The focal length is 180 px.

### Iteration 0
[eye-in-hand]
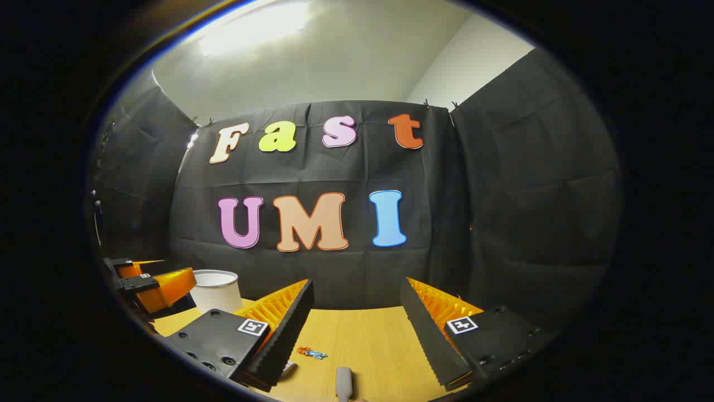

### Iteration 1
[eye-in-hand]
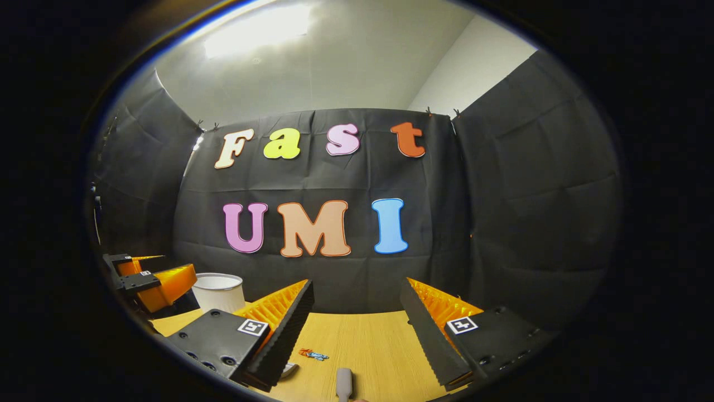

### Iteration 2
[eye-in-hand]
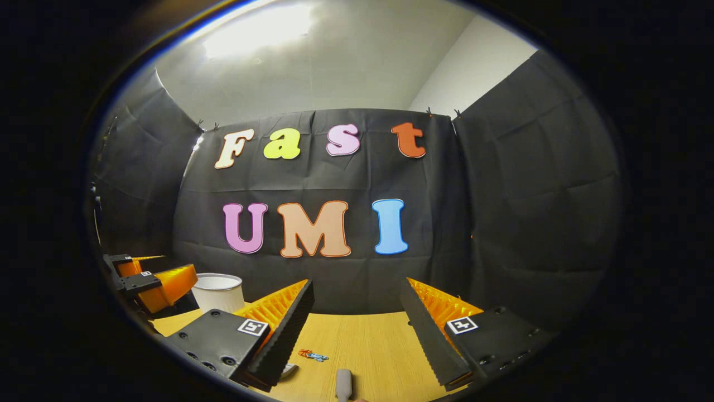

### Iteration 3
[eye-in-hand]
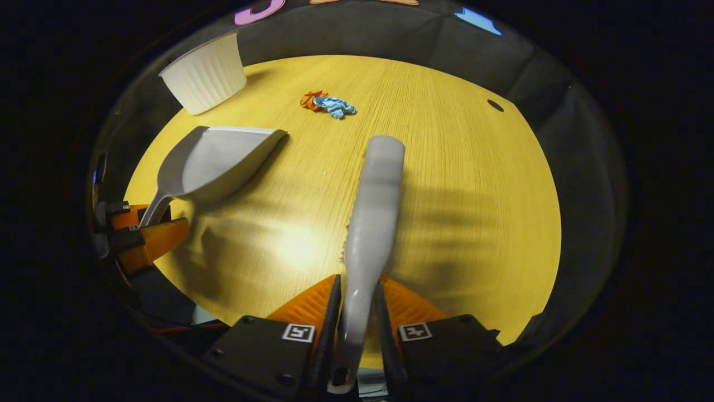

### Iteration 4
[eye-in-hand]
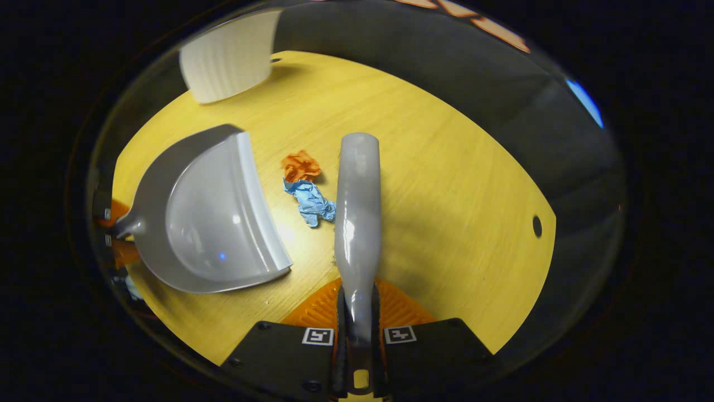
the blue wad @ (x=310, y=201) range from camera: 150 mm.
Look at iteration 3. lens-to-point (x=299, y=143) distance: 193 mm.
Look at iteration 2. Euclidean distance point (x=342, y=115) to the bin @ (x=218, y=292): 1225 mm.
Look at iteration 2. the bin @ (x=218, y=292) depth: 380 mm.
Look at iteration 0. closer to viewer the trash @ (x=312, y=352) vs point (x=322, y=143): The trash @ (x=312, y=352).
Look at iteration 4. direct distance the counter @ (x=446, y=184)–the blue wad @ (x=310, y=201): 150 mm.
